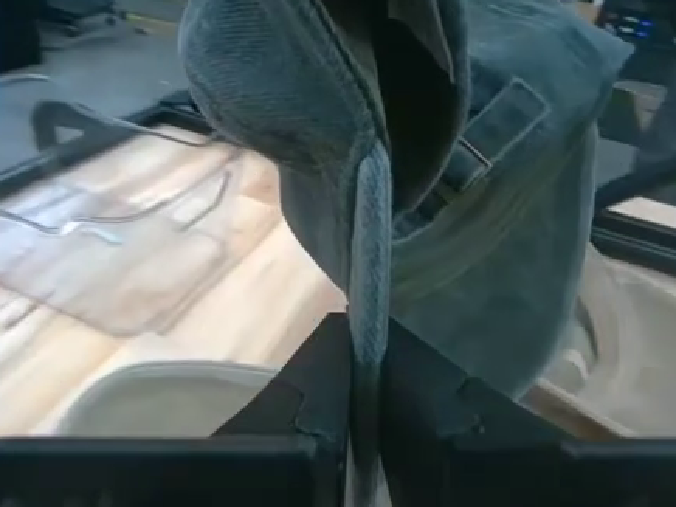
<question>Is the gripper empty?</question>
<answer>No, it is holding a piece of fabric.</answer>
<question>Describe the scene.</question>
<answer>A dark gripper holds a grey-green fabric cap with a strap and buckle by its edge. Behind it is a light wood-look surface with a clear, flat item on it, and pale rounded objects are near the bottom and right. The background is blurry, with a grey floor and dark equipment.</answer>
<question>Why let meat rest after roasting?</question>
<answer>To help it keep its juices.</answer>
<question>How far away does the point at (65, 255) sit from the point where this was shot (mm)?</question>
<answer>420mm</answer>
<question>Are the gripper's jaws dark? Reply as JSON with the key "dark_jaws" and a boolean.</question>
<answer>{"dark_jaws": true}</answer>
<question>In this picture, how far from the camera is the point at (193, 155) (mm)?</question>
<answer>603mm</answer>
